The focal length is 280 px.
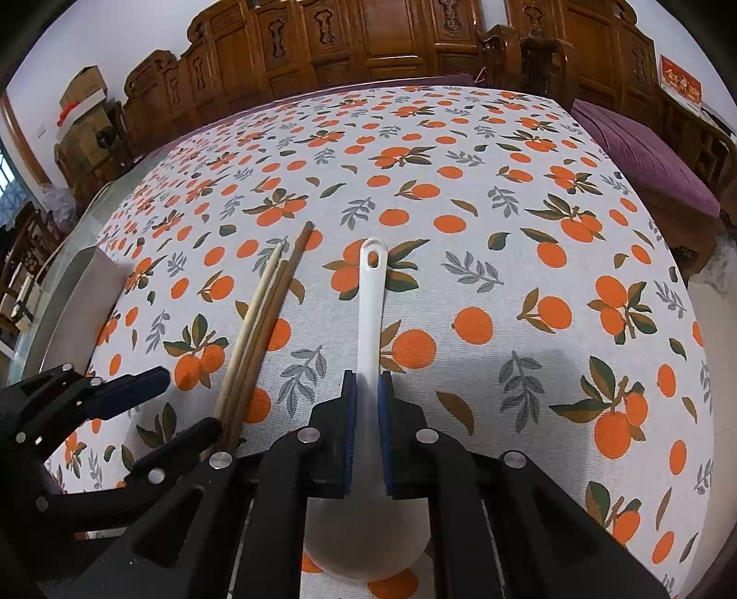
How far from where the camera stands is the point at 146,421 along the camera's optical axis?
0.140m

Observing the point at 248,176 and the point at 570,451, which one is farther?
the point at 248,176

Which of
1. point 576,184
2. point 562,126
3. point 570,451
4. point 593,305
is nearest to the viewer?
point 570,451

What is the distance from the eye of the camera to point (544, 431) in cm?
10.3

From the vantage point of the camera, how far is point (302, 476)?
6.5 cm

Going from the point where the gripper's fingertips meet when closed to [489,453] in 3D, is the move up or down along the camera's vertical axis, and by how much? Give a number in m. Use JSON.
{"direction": "down", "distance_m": 0.026}

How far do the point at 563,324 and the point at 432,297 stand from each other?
0.076 meters

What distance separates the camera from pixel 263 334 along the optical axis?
157mm

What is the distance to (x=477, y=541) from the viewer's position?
0.040 meters

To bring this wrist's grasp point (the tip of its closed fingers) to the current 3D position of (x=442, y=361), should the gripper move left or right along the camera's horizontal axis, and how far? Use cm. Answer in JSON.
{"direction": "right", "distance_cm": 3.5}

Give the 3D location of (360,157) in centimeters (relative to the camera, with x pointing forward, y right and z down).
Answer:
(24.8, -0.6, -15.0)

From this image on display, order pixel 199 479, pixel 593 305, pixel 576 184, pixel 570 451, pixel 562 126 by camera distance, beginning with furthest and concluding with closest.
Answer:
pixel 562 126 → pixel 576 184 → pixel 593 305 → pixel 570 451 → pixel 199 479

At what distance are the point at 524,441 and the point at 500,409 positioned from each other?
0.020 meters

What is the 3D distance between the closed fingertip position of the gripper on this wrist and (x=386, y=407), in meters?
0.034

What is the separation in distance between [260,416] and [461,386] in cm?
10.1

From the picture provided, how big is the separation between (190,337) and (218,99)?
4.779 feet

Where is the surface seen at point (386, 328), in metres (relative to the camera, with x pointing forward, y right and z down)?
(0.147, 0.010, 0.009)

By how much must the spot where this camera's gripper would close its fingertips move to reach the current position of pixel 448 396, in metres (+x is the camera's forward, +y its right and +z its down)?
(-0.007, 0.036, 0.002)

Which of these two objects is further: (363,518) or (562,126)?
(562,126)

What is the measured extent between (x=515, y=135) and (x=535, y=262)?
0.202m

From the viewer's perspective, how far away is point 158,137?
1.141 m

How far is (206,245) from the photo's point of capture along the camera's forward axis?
0.726ft

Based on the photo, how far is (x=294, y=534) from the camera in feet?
0.144

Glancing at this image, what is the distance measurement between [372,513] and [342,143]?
1.074 ft

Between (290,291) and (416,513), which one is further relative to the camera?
(290,291)

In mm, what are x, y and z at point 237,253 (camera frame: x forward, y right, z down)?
(204, -101, -46)

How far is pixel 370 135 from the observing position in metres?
0.276
